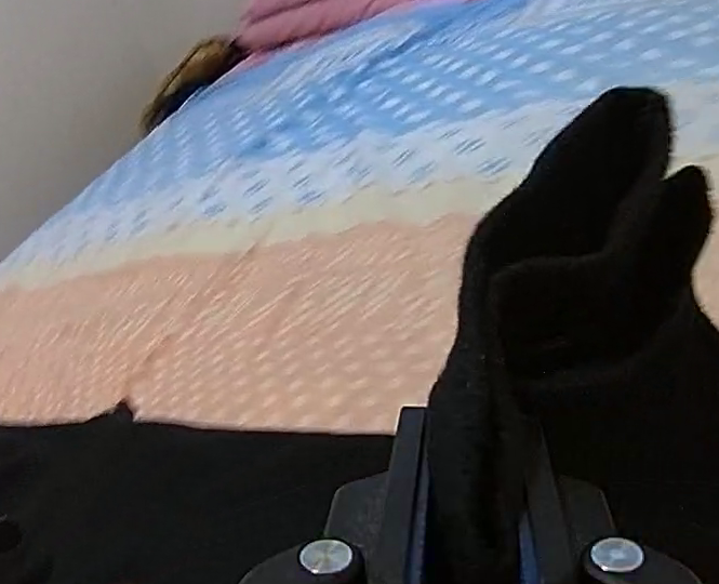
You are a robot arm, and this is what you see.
<question>i need the depth for the pants at 583,288
[a] 7 cm [b] 53 cm [c] 13 cm [d] 27 cm</question>
<answer>c</answer>
<question>Pixel 60,45 is further than pixel 25,565 by how much?
[a] 369 cm [b] 169 cm</question>
<answer>b</answer>
<question>Would you say pixel 28,153 sits under 100 cm away from the camera?
[a] Yes [b] No</question>
<answer>b</answer>
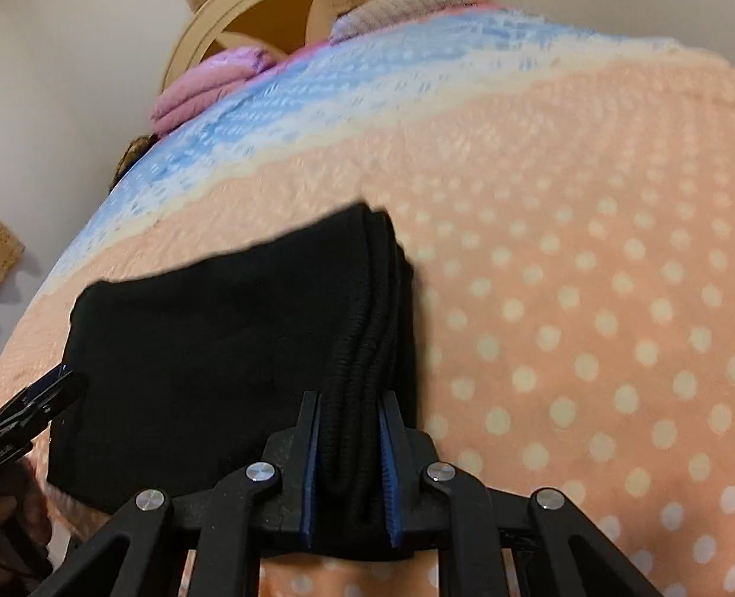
<question>i need the depth for pixel 381,38
[a] 91 cm [b] 197 cm [c] 134 cm</question>
<answer>a</answer>
<question>Pixel 56,356 is further than pixel 233,497 by how much?
[a] 54 cm [b] 18 cm [c] 31 cm [d] 93 cm</question>
<answer>c</answer>
<question>Would you say pixel 579,303 sits under 20 cm away from the camera?
[a] No [b] Yes</question>
<answer>b</answer>
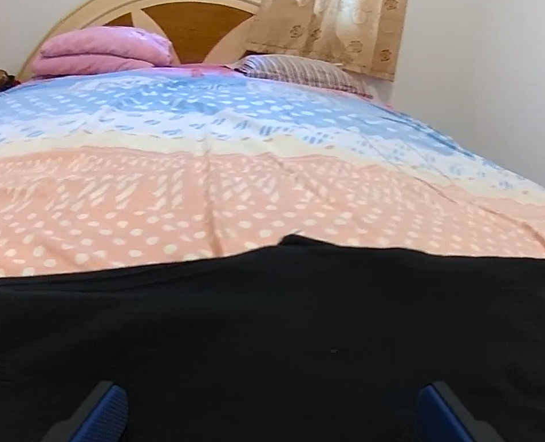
<question>i need the depth for the folded pink blanket at 103,51
[a] 74 cm [b] 118 cm [c] 188 cm [d] 46 cm</question>
<answer>b</answer>
<question>The arched headboard at 189,11 is further than the bed at 189,203 by how much?
[a] 123 cm [b] 64 cm</question>
<answer>a</answer>
<question>Would you say the black pants at 258,369 sits under 21 cm away from the camera?
[a] Yes [b] No</question>
<answer>a</answer>
